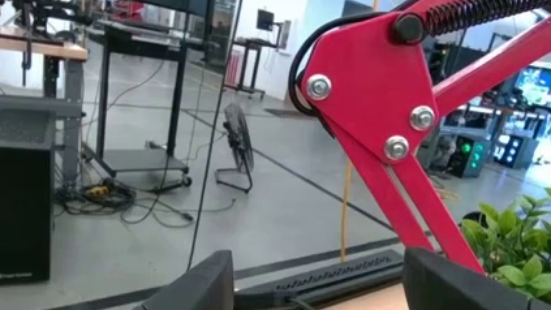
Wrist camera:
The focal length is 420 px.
pixel (517, 141) distance from lens (feet): 15
greater camera distance (pixel (28, 233), pixel (113, 232)): pixel (113, 232)
camera depth of pixel (166, 91) (feet): 13
larger camera distance pixel (268, 207) or pixel (37, 46): pixel (268, 207)
